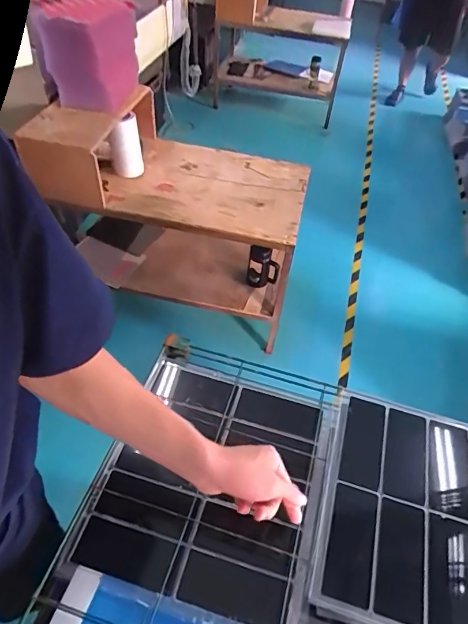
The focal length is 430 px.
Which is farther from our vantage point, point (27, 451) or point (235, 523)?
point (235, 523)

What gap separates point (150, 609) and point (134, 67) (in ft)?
5.307

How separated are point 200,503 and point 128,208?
1.116 m

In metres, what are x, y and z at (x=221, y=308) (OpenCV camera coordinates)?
(-0.048, -0.015, 1.712)

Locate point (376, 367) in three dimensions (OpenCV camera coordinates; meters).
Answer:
(0.690, 0.267, 2.079)

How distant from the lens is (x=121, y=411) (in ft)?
1.524

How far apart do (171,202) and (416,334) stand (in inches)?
53.70

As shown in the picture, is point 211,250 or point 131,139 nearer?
point 131,139

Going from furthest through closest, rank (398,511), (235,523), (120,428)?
(398,511) → (235,523) → (120,428)

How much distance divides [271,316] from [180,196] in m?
0.561

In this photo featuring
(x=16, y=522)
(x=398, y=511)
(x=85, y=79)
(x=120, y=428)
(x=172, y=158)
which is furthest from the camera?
(x=172, y=158)

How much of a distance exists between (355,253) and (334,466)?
5.978 feet

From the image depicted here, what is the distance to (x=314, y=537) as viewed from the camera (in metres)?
0.561

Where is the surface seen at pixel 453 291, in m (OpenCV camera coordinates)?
(1.096, -0.102, 2.142)

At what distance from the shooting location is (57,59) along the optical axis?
56.95 inches

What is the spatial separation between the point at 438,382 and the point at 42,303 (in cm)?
191.5

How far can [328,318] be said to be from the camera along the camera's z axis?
2.011 meters

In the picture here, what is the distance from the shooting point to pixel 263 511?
49.1 cm

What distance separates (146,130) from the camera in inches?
70.97

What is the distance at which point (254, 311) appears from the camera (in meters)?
1.681

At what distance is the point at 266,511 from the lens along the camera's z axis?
0.490 m

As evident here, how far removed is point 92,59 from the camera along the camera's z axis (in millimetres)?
1408

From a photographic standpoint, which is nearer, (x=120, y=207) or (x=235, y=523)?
(x=235, y=523)
